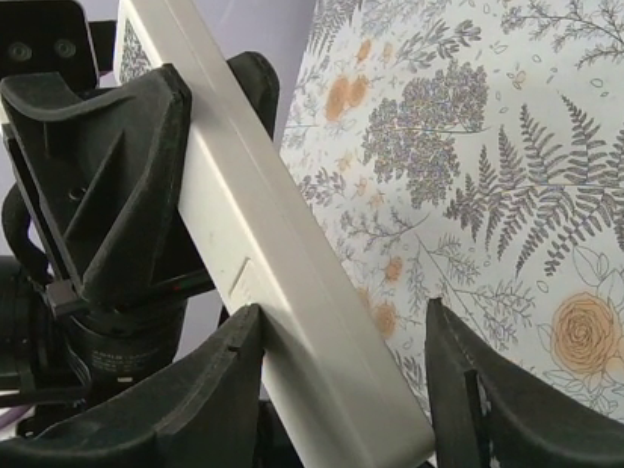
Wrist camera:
Prompt: Which one is more in the foreground, point (537,227) or the remote at (234,193)?
Response: The remote at (234,193)

Prompt: how far away is point (547,77) from the camera in this shot
Roughly is fine.
Response: 328 mm

Prompt: point (180,396) further than 40 mm from cam
(yes/no)
Response: Yes

Prompt: Using depth, how far is the remote at (234,193) from point (547,77)? Roughly is fine.
Response: 251 mm

Prompt: ok so point (265,172) and point (76,274), which one is further away from the camera in this shot
Response: Point (76,274)

